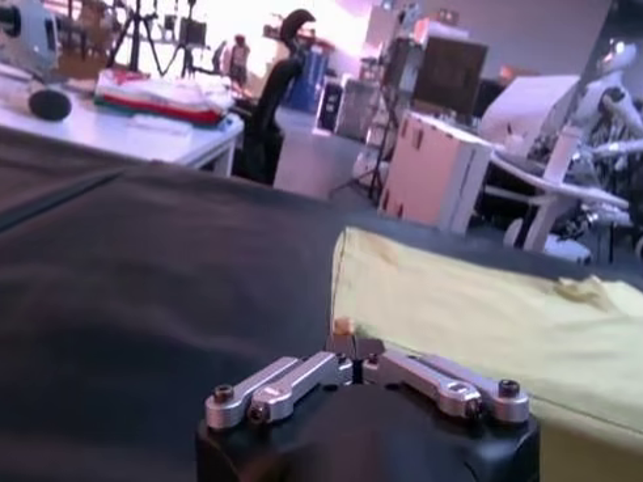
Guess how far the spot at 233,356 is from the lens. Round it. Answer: 32 centimeters
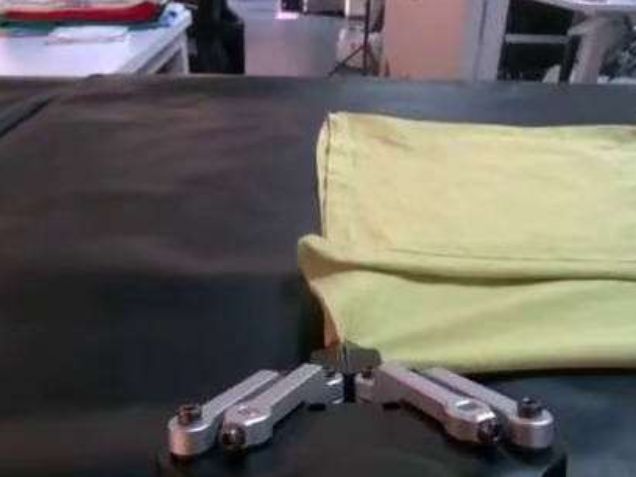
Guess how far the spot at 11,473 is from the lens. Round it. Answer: 19 centimeters
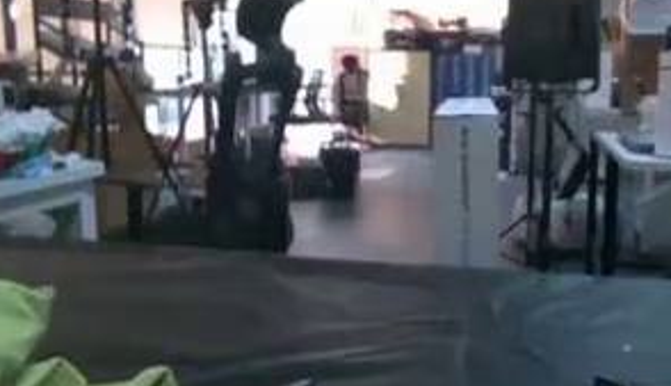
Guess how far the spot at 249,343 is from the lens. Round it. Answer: 51 centimeters
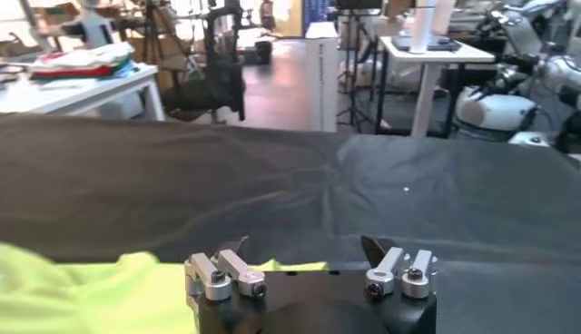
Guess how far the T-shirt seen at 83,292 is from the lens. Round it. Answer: 28 centimeters
